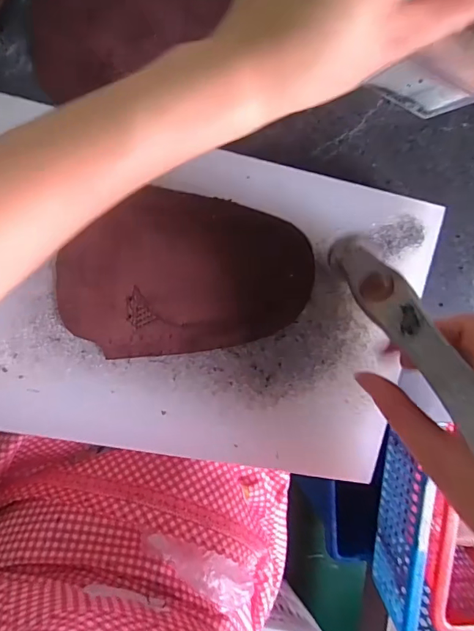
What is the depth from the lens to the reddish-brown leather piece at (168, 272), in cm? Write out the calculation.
Opposite edges: (54, 279), (315, 259)
Physical size across the view ≈ 16.2 cm
Size in the image = √((315 - 54)² + (279 - 259)²) = 262 px
Focal length ≈ 430 px
Depth = focal length · physical size / size in the image = 430 · 16.2 / 262 = 26.6 cm
